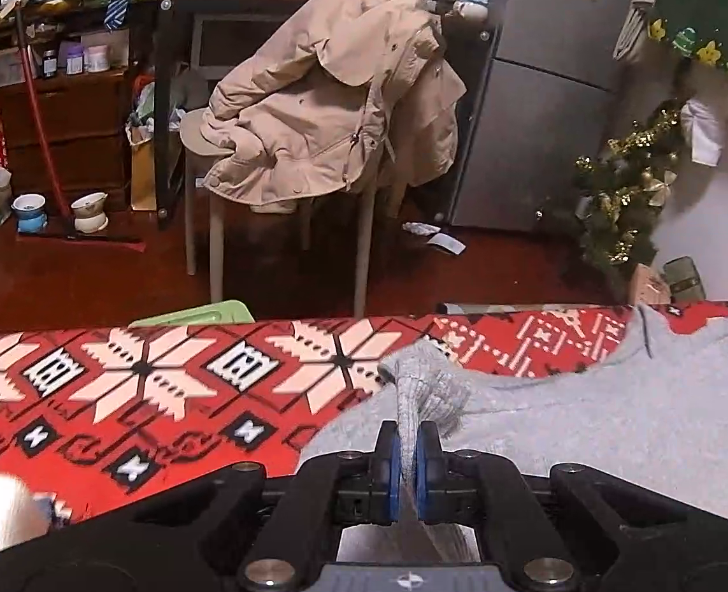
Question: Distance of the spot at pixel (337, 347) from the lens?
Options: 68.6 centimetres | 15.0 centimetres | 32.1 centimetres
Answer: 32.1 centimetres

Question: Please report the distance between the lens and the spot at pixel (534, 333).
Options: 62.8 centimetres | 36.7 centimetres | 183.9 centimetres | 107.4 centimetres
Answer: 36.7 centimetres

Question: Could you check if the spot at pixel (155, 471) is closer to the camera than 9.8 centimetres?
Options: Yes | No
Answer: No

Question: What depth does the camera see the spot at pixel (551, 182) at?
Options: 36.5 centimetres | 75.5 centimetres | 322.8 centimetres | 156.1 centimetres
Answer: 156.1 centimetres

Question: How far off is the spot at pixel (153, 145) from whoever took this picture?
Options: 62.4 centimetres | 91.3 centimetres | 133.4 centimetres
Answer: 133.4 centimetres

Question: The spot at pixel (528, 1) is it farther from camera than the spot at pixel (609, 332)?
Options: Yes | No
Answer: Yes

